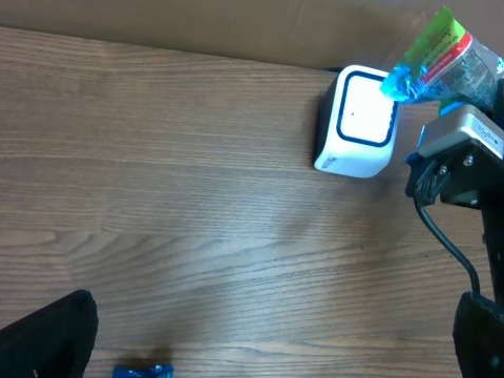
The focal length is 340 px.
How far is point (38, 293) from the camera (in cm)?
36.4
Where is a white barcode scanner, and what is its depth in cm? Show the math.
Location: (357, 111)
Opposite edges: (349, 176), (366, 67)
Size in the image = sqrt((366 - 349)^2 + (176 - 67)^2) = 110 px
Actual size ≈ 13.9 cm
Distance from the camera = focal length * actual size / size in the image = 340 * 13.9 / 110 = 43.0 cm
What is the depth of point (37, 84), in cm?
41.8
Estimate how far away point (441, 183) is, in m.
0.250
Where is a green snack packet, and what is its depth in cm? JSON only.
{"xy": [448, 71], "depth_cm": 28.4}
